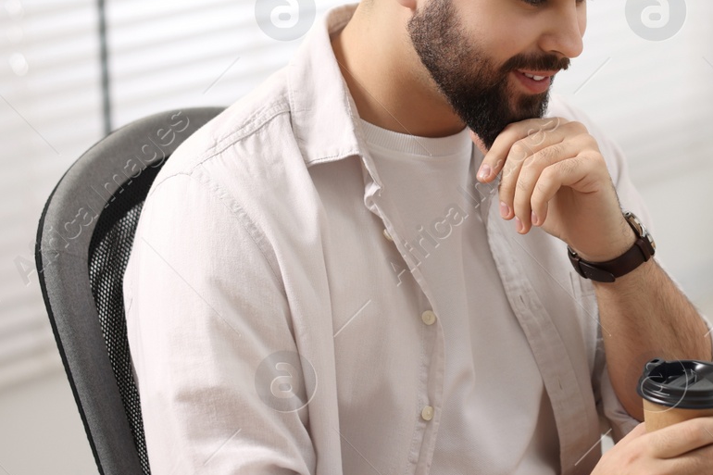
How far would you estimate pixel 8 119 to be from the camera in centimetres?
295

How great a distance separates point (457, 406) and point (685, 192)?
10.3 ft

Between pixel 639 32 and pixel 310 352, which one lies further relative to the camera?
pixel 639 32

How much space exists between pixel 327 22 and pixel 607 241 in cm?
36

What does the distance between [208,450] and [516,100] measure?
0.46m

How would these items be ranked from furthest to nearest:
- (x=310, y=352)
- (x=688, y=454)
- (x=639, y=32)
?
1. (x=639, y=32)
2. (x=310, y=352)
3. (x=688, y=454)

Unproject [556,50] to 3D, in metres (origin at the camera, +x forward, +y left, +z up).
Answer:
(1.44, -0.19, 0.18)

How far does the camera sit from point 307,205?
141 cm

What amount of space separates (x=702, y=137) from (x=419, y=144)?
317cm

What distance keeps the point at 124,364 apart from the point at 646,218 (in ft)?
1.97

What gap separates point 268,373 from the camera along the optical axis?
1.31 m

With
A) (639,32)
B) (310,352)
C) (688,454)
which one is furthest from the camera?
(639,32)

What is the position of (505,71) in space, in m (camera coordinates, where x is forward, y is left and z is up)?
(1.44, -0.14, 0.16)

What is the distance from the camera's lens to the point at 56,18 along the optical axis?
3019 mm

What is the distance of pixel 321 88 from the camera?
1482mm

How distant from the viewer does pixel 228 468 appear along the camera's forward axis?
122 cm

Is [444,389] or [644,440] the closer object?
[644,440]

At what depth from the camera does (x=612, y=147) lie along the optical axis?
1.70 m

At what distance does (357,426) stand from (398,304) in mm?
120

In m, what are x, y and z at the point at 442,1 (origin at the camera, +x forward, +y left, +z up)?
(1.45, -0.08, 0.23)

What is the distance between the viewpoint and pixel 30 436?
306 centimetres

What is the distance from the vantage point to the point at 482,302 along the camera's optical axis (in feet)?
5.05

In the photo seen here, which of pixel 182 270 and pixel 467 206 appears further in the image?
pixel 467 206
